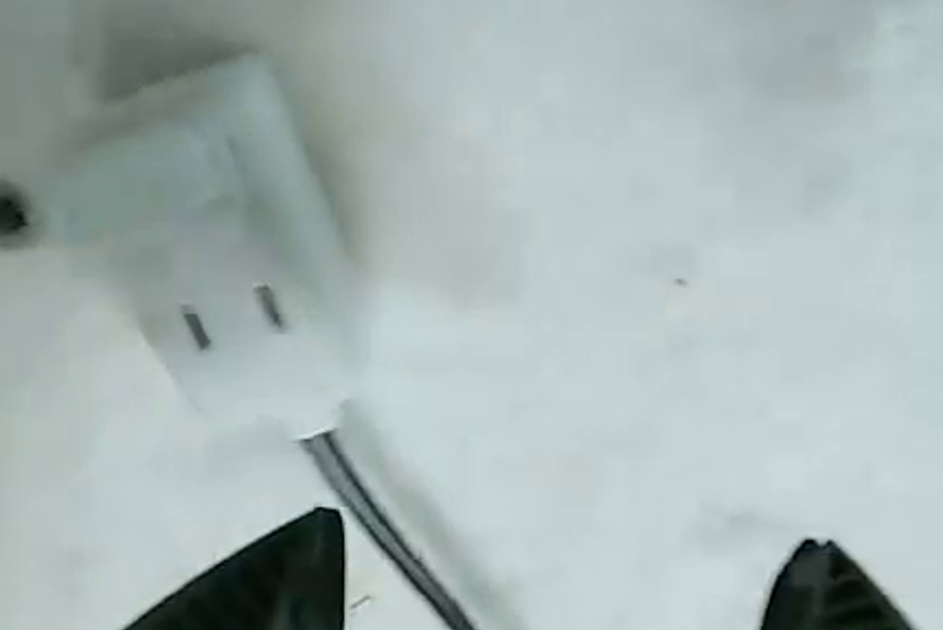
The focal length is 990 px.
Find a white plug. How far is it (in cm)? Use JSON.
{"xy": [191, 198], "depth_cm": 14.8}
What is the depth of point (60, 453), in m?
0.180
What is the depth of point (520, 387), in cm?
16.8
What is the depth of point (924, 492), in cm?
17.5
